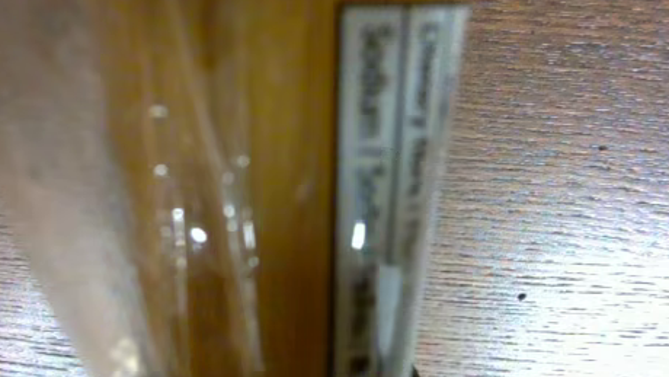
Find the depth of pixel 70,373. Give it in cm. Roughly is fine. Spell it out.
twelve centimetres
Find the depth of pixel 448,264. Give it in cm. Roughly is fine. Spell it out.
eleven centimetres
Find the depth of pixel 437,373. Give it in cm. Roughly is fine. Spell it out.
twelve centimetres
